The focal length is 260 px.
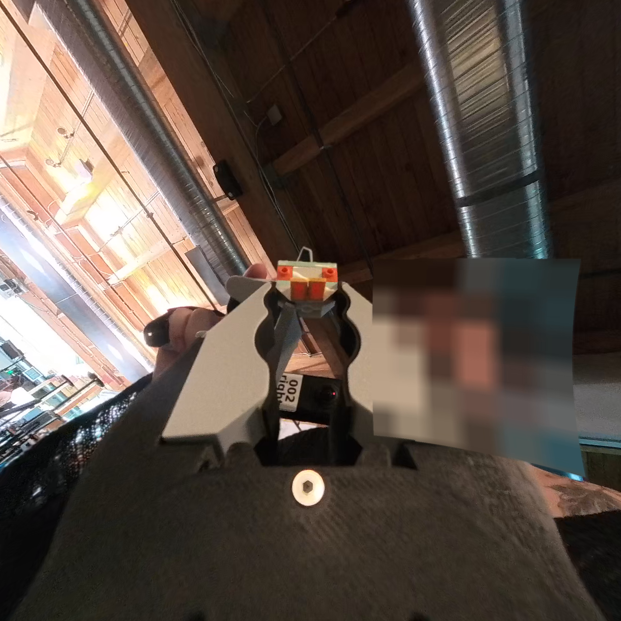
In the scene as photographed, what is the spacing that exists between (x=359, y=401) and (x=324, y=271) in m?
0.076

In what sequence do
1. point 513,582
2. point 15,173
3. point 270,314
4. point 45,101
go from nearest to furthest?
point 513,582
point 270,314
point 45,101
point 15,173

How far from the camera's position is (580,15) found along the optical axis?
157.7 centimetres

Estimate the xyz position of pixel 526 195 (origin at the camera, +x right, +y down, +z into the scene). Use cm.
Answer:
(130.2, -69.2, 157.1)

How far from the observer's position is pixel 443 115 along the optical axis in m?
1.526

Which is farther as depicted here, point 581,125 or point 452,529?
point 581,125

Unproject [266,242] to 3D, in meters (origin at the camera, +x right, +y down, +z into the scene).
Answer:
(-0.443, -0.685, 2.634)

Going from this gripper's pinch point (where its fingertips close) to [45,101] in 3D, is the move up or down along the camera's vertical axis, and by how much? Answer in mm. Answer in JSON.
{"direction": "up", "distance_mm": 2875}

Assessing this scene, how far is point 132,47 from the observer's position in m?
2.676

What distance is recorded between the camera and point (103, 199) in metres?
4.237

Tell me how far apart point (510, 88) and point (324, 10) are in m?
1.539

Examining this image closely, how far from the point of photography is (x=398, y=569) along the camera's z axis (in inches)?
1.60

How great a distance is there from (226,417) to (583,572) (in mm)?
255

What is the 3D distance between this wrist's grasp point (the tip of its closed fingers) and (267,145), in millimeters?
3001

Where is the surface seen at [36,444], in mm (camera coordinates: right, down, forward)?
(-184, 90, 175)

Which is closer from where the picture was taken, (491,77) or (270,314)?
(270,314)

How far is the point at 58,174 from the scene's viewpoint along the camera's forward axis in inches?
173.03

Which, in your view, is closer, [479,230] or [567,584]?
[567,584]

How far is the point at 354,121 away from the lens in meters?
1.975

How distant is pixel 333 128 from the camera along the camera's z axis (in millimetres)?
2045

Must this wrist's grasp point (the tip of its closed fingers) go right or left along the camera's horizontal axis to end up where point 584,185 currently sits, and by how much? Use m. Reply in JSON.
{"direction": "right", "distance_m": 2.082}

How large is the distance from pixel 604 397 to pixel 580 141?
202.6cm

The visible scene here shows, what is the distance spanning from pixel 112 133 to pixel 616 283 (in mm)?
5134

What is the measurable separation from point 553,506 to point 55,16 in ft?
11.676

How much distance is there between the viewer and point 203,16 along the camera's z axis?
202.6cm

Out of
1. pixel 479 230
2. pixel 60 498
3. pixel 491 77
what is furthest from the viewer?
pixel 479 230

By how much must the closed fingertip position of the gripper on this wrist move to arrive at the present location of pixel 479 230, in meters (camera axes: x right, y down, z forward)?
(1.145, -0.526, 1.611)
